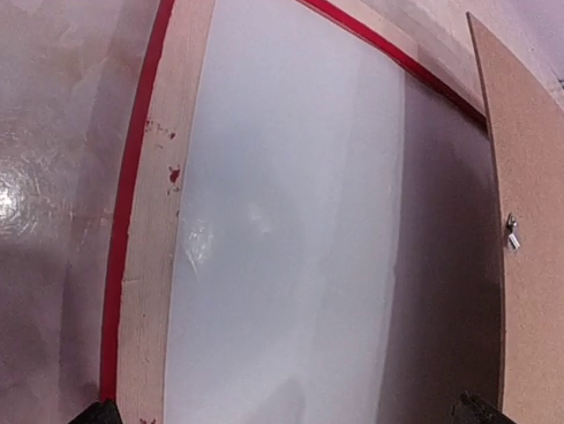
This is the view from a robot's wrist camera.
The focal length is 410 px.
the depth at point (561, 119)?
24.5 cm.
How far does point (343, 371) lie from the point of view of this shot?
17.5 cm.
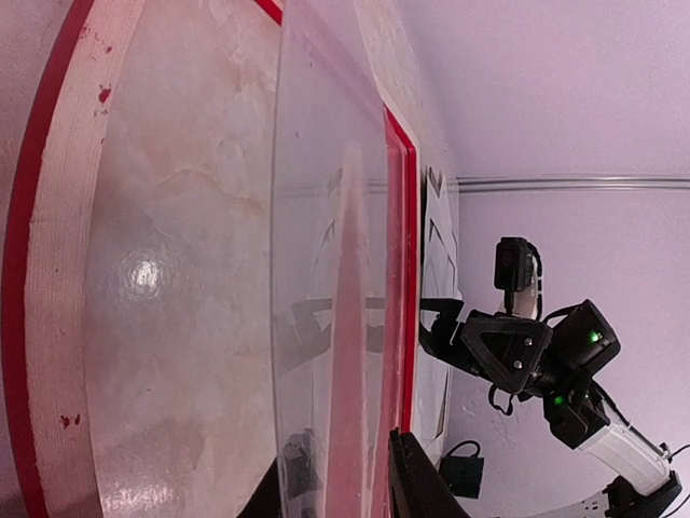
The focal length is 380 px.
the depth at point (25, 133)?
6.7 cm.
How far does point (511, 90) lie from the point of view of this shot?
56.3 cm.
